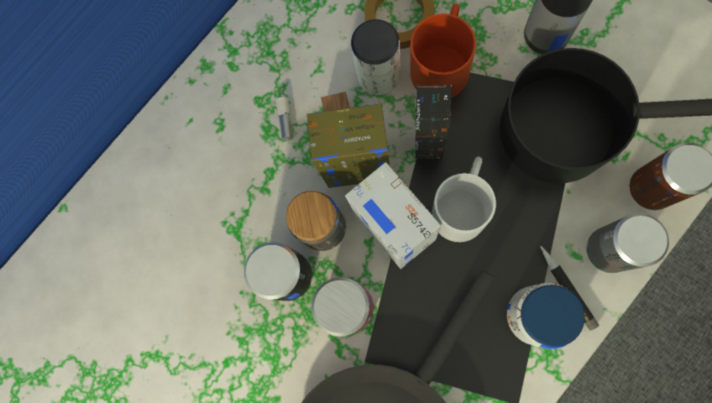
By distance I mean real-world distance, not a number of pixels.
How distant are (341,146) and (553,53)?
32.5 centimetres

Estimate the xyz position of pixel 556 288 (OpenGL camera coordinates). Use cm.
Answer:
(24.9, -10.8, -74.2)

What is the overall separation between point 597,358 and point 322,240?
996 millimetres

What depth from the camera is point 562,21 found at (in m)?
0.805

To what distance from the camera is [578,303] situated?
736mm

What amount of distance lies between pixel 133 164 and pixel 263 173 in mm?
208

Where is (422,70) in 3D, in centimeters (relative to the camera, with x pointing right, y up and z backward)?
(9.2, 18.1, -82.3)

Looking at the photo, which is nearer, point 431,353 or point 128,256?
point 431,353

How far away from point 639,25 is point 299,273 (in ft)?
2.073

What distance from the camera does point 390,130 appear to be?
908 mm

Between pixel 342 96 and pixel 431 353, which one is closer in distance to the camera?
pixel 431 353

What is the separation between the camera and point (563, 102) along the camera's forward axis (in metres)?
0.888

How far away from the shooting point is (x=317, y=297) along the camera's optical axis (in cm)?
76.1

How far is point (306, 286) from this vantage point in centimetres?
85.0

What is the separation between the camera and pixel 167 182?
92.4 centimetres

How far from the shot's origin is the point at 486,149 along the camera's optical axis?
889 millimetres

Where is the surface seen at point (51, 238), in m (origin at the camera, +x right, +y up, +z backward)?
(-0.471, -0.056, -0.923)

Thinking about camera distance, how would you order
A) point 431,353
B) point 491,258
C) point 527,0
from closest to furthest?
point 431,353 < point 491,258 < point 527,0

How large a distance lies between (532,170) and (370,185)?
253 mm

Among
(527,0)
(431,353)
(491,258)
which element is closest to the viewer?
(431,353)

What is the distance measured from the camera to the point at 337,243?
86.4cm

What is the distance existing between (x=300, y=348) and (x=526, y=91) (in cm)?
50.5
